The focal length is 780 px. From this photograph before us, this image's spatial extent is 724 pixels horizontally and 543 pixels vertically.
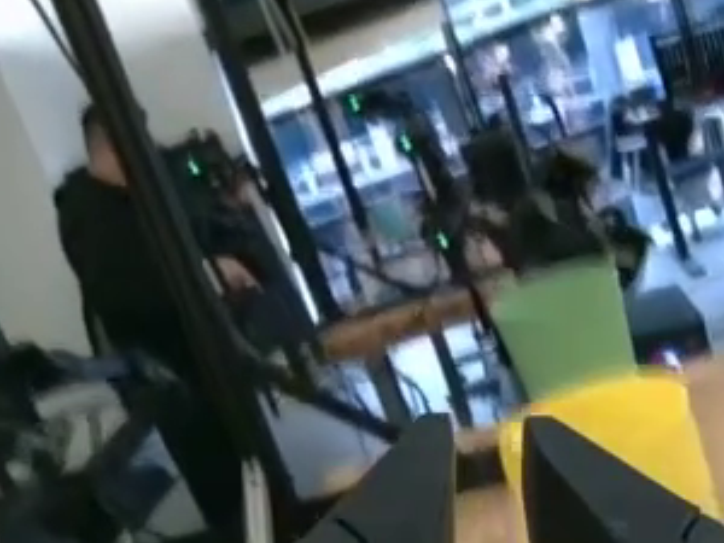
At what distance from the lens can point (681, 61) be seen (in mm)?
4471

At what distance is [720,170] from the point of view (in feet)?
15.314

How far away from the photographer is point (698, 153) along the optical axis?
4.622m

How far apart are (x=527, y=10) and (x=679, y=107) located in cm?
105.5

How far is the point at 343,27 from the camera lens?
4815 millimetres

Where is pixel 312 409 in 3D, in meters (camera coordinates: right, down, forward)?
(-0.054, 0.155, 0.886)

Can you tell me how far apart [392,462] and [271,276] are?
2.156 metres

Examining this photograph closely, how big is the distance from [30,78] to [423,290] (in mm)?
2792

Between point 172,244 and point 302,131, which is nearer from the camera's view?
point 172,244

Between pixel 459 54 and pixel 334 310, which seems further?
pixel 459 54

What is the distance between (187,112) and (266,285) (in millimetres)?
2283

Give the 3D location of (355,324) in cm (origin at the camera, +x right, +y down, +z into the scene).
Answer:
(-1.1, 13.4, 198.3)

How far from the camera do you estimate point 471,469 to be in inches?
34.65

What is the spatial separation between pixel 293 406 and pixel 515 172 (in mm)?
373

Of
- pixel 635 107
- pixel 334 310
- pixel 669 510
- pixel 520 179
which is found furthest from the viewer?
pixel 635 107

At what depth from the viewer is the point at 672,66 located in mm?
4489

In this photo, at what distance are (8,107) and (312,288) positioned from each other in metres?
2.229

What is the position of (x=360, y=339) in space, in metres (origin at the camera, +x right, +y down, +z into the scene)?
(0.001, 0.166, 1.925)

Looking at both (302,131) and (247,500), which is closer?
(247,500)

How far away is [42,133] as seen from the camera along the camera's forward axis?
3911 mm

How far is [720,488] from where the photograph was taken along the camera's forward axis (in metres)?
0.426

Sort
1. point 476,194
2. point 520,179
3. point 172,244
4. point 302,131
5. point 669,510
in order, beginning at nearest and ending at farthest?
point 669,510, point 476,194, point 520,179, point 172,244, point 302,131

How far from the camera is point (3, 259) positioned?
3.934m
